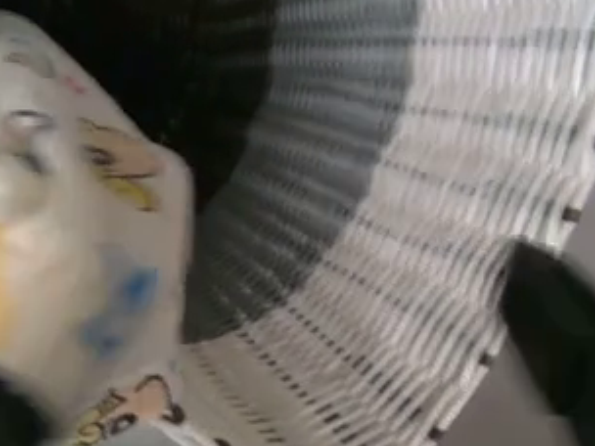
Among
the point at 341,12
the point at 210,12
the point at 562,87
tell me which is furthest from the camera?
the point at 210,12

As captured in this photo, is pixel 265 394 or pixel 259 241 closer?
pixel 265 394

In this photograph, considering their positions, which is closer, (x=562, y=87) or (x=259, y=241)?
(x=562, y=87)

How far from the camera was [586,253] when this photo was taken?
0.90m

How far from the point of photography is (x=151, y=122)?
56.8 centimetres

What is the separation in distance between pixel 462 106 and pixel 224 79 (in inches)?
9.29

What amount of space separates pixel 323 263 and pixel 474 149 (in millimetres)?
119

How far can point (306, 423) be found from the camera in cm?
33.2

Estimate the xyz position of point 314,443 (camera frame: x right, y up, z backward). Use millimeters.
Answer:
(8, -112, -317)

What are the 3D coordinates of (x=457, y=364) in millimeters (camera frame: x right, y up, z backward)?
(81, -74, -331)

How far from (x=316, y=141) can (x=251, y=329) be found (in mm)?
154

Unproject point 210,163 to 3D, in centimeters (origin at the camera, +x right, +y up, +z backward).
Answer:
(-7.6, 5.0, -54.1)

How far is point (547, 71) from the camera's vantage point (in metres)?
0.34

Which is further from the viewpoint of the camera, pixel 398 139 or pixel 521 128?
pixel 398 139

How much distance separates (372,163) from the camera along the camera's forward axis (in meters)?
0.43

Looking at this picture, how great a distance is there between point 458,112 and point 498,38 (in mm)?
45

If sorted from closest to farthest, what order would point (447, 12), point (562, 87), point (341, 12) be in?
point (562, 87) → point (447, 12) → point (341, 12)

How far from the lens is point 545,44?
34.6 centimetres

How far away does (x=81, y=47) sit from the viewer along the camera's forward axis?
1.797 feet

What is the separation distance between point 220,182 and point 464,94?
0.729ft

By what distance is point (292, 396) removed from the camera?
0.35 meters

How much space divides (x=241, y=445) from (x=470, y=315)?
5.41 inches

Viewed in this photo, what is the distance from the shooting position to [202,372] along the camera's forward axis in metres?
0.36
